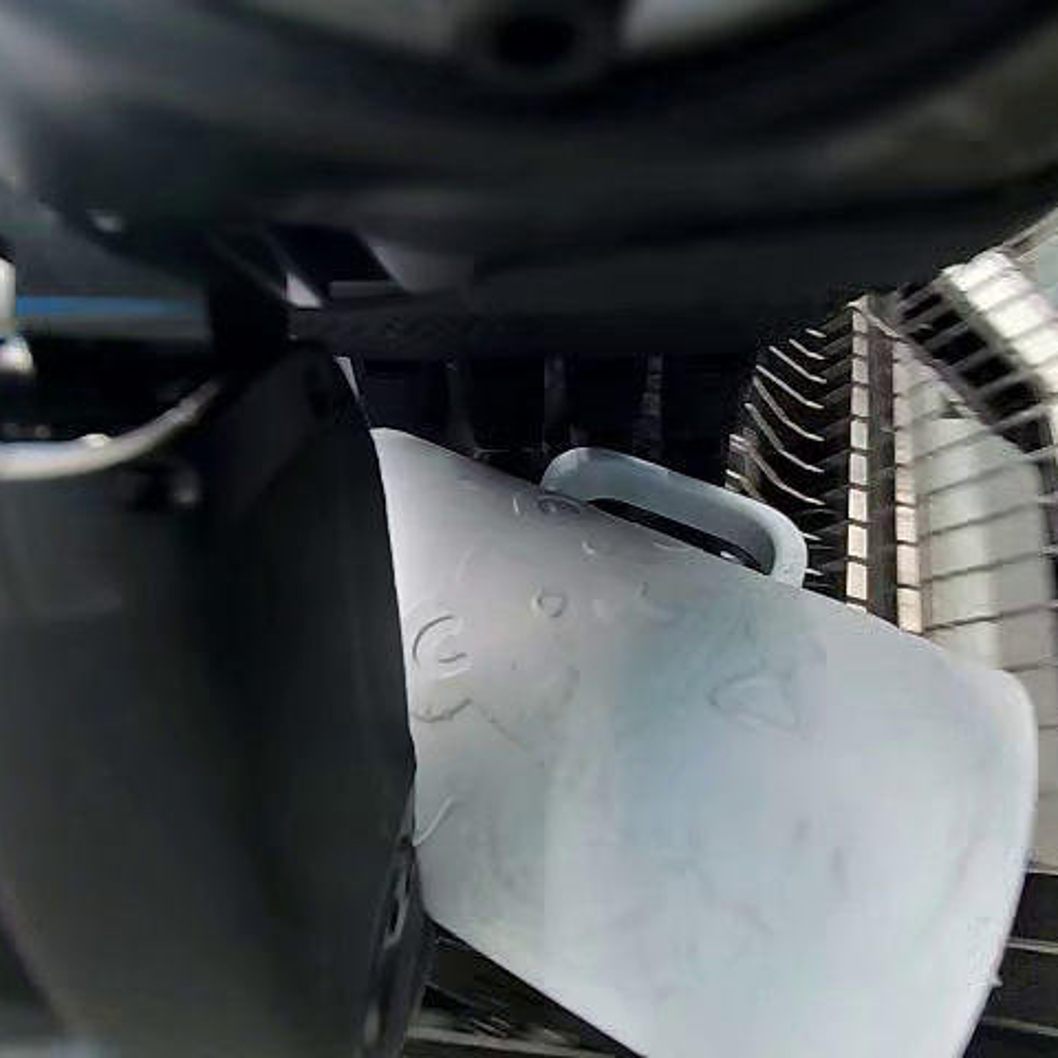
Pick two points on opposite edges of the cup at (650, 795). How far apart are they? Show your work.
Physical size ≈ 5.7 cm
Edge pixels: (570, 1010), (737, 565)
Apparent size = √((737 − 570)² + (1010 − 565)²) = 475 px
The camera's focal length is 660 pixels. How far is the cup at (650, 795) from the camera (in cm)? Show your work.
Distance from the camera = focal length × physical size / apparent size = 660 × 5.7 / 475 = 7.9 cm
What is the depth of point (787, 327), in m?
0.077
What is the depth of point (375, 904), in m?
0.067
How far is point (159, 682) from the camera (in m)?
0.043
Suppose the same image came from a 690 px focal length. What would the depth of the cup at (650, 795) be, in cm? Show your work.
Distance from the camera = focal length × physical size / apparent size = 690 × 5.7 / 475 = 8.3 cm
